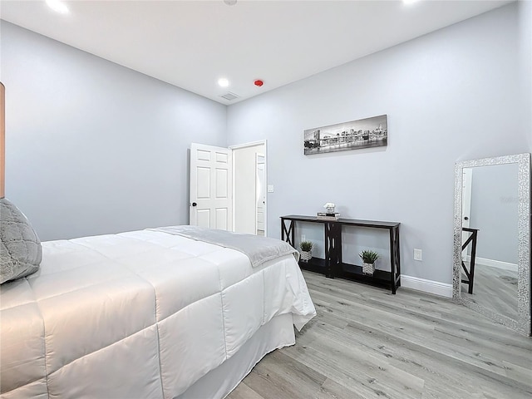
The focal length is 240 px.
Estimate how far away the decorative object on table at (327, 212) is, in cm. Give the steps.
Edges: (316, 214), (339, 214)
True size ~ 31.0 cm
Size in pixels = 339 - 316 = 23 px
Depth = focal length * true size / size in pixels = 240 * 31.0 / 23 = 323.5 cm
